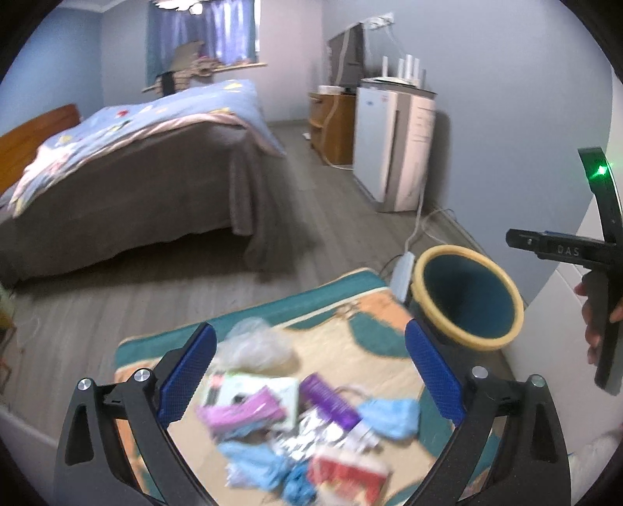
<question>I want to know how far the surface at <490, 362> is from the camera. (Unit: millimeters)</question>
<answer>The depth is 502 mm.</answer>
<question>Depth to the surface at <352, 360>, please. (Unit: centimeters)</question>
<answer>Depth: 32.4 cm.</answer>
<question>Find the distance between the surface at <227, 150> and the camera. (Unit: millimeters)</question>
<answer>That's 573 mm.</answer>
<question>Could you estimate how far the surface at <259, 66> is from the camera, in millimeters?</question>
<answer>2201 mm.</answer>
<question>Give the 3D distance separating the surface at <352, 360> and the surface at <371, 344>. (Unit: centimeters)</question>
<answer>About 3.9 cm apart.</answer>
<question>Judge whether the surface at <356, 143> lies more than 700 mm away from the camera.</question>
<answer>Yes</answer>
